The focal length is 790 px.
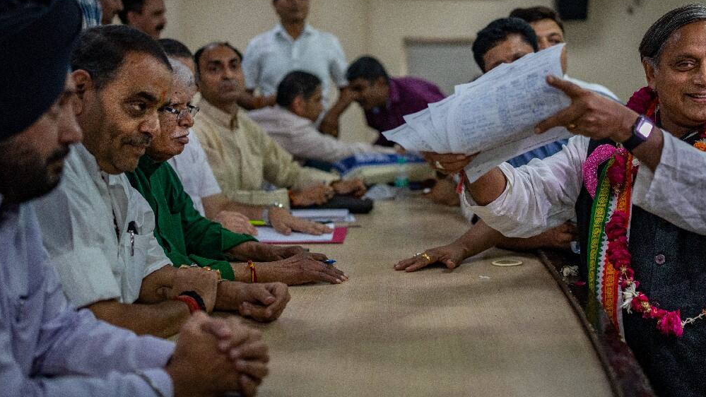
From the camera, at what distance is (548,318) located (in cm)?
190

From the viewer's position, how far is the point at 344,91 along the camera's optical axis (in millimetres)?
6104

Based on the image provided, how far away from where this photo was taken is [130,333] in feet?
4.81

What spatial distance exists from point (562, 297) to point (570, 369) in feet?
1.79

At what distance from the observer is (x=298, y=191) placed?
4.01 m

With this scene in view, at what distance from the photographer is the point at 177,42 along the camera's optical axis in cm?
362

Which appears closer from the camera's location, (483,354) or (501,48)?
(483,354)

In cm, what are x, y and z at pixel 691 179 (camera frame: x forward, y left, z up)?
(180, -77, 4)

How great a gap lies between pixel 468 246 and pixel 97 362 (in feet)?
4.68

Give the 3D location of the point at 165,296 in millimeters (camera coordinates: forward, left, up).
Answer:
(1935, 461, -240)

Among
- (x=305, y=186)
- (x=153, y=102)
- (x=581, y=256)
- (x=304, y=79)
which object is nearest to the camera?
(x=153, y=102)

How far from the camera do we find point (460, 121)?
1.82 metres

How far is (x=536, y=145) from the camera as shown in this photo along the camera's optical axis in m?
1.89

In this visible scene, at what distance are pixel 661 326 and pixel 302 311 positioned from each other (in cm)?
90

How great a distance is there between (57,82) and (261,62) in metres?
5.41

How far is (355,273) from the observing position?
247cm

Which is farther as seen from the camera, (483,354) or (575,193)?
(575,193)

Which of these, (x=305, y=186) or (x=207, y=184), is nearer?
(x=207, y=184)

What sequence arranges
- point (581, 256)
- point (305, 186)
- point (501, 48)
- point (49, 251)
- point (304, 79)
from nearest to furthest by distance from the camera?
point (49, 251), point (581, 256), point (501, 48), point (305, 186), point (304, 79)

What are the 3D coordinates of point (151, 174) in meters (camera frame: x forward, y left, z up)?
(2.43, 0.62, 0.07)

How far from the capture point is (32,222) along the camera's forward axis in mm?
1431

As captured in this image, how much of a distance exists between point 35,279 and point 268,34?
5585 millimetres

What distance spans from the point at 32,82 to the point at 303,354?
2.55 ft
